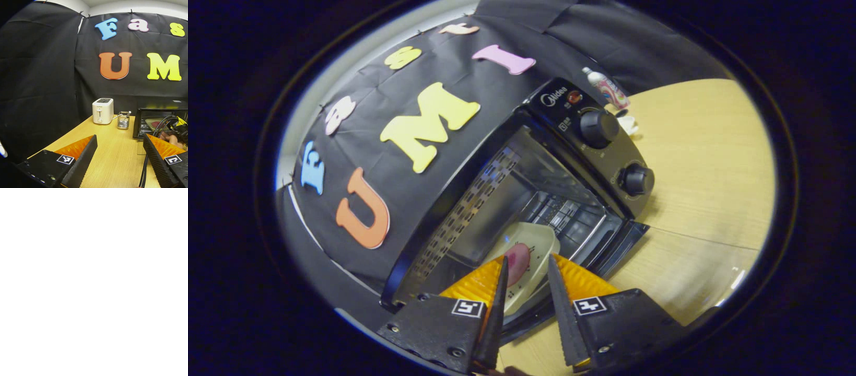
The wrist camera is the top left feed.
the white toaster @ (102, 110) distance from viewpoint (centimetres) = 61
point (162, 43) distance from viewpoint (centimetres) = 67
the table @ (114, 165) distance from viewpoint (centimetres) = 26
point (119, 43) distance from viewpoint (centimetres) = 83
